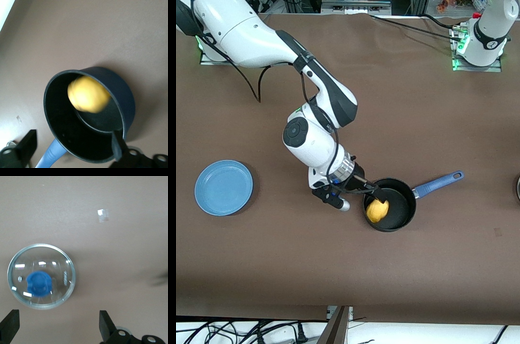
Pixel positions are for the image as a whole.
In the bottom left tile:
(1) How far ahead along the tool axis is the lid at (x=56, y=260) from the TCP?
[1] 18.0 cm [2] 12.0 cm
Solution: 1
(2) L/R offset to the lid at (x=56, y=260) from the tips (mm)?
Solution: 19 mm left
